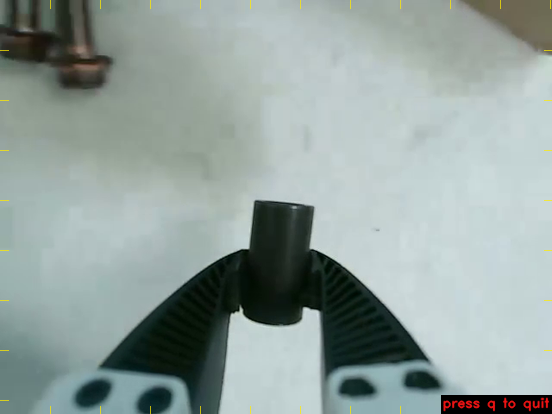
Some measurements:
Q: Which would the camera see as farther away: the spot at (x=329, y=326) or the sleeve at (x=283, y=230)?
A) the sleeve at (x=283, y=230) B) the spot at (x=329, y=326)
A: A) the sleeve at (x=283, y=230)
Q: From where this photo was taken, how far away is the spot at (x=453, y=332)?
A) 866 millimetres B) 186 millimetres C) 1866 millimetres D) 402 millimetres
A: B) 186 millimetres
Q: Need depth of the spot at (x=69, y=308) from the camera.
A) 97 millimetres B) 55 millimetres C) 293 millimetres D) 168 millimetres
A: D) 168 millimetres
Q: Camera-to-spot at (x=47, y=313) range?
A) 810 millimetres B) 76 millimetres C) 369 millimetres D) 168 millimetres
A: D) 168 millimetres
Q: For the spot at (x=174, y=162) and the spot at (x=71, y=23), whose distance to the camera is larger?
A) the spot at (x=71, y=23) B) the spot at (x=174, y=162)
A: B) the spot at (x=174, y=162)
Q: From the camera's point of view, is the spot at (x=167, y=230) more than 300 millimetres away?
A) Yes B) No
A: B) No
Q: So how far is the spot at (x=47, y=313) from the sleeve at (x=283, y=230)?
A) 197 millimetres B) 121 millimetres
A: B) 121 millimetres
